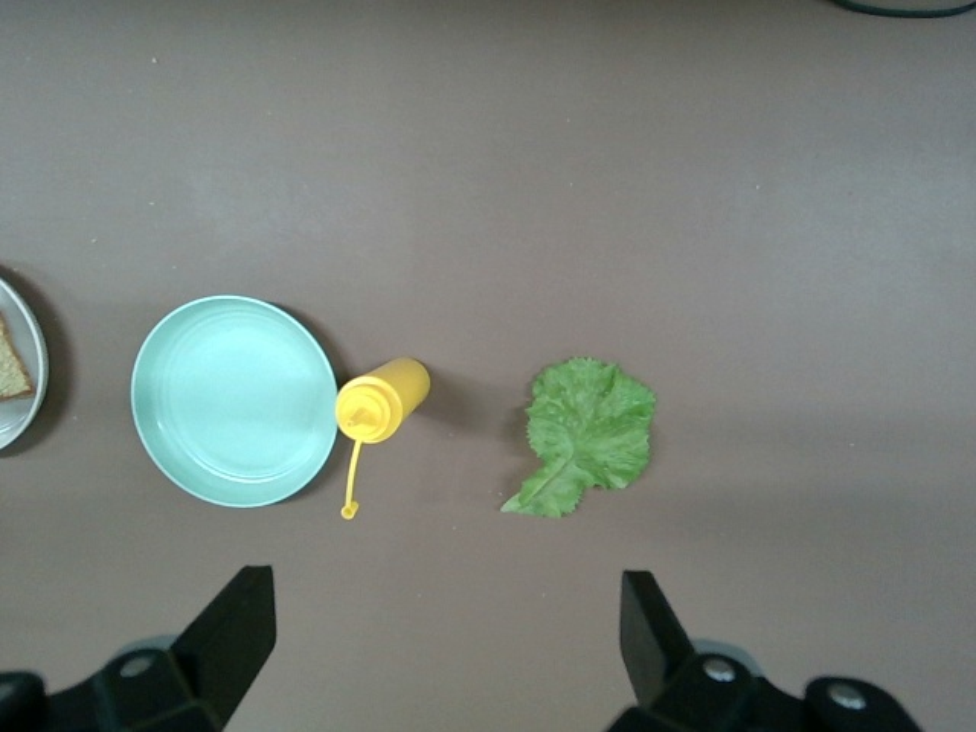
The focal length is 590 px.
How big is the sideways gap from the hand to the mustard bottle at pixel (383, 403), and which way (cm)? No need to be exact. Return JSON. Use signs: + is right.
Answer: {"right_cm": -6}
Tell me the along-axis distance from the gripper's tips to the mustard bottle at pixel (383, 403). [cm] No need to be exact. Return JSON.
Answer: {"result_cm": 24}
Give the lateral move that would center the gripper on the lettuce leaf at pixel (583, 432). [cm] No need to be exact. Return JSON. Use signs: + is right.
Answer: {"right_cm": 10}
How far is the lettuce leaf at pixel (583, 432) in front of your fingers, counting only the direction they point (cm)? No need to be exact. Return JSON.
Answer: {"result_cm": 36}
